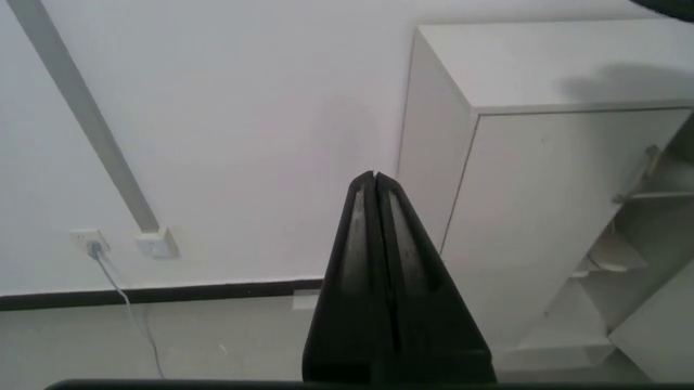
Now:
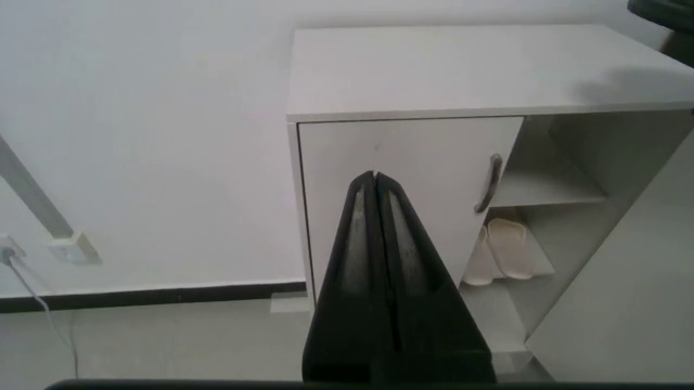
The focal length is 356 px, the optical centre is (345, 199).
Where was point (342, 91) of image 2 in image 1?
[511, 85]
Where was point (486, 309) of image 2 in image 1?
[562, 302]
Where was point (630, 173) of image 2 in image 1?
out of view
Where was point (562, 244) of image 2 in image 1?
[657, 237]
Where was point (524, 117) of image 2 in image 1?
[691, 109]
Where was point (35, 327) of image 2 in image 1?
[112, 320]
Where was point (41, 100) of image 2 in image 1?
[156, 97]
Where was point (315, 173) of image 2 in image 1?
[480, 166]
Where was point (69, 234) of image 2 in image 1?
[156, 229]
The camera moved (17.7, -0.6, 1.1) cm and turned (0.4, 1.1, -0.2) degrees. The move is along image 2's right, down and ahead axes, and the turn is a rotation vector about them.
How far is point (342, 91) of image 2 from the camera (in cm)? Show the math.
In image 1: (511, 85)
Lens distortion: small
Corrected for the turn = (511, 85) rotated by (-0.4, -1.1, 0.2) degrees = (503, 89)
Shift in x = 503 − 342 = 161 px
Pixels from centre = 503 − 345 = 158 px
Depth = (focal length × move right − pixels from centre × move ahead) ÷ shift = (356 × 17.7 − 158 × 1.1) ÷ 161 = (6301.2 − 173.8) ÷ 161 = 6127.4 ÷ 161 = 38.1 cm
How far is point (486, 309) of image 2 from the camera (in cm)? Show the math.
In image 1: (562, 302)
Lens distortion: small
Corrected for the turn = (562, 302) rotated by (-0.4, -1.1, 0.2) degrees = (553, 304)
Shift in x = 553 − 486 = 67 px
Pixels from centre = 553 − 345 = 208 px
Depth = (focal length × move right − pixels from centre × move ahead) ÷ shift = (356 × 17.7 − 208 × 1.1) ÷ 67 = (6301.2 − 228.8) ÷ 67 = 6072.4 ÷ 67 = 90.6 cm
